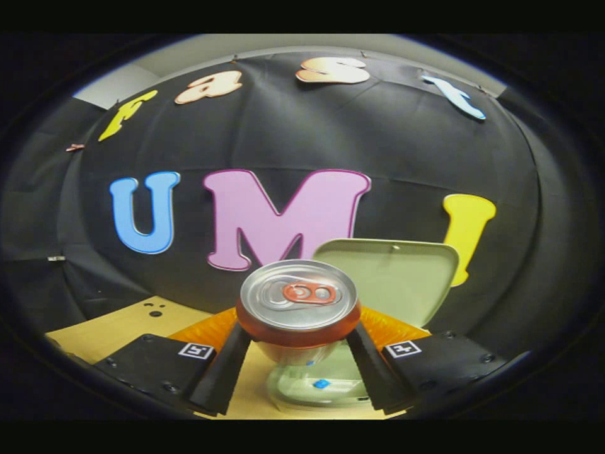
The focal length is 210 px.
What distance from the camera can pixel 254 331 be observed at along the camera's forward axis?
84 millimetres

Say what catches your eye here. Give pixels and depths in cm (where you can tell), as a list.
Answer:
- open garbage bin (327, 387)
- upright pop can (299, 305): 9.0 cm

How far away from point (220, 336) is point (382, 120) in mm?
458

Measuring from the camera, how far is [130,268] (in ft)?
1.635

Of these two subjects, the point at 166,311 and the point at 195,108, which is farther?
the point at 166,311

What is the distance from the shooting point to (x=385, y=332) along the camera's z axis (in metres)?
0.087

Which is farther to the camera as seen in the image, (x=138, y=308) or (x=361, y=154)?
(x=138, y=308)

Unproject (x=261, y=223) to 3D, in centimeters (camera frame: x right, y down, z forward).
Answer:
(-8.8, -0.9, 41.8)

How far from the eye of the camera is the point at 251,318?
85 millimetres

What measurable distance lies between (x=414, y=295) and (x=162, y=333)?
76.6cm

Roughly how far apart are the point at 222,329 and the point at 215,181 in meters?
0.389

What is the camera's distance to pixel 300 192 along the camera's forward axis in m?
0.391

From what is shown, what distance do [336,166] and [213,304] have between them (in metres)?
0.587

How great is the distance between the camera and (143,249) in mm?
477

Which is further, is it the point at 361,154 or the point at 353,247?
the point at 361,154

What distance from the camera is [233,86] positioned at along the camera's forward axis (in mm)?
377

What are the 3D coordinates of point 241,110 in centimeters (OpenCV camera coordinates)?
(-14.0, -31.1, 37.5)

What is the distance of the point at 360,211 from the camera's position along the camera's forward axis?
388 mm
